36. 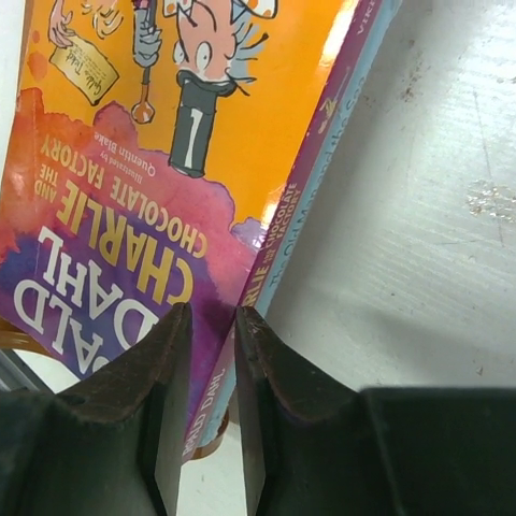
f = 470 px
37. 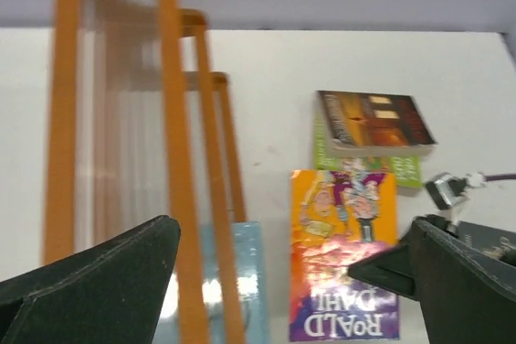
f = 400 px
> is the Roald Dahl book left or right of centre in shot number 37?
Right.
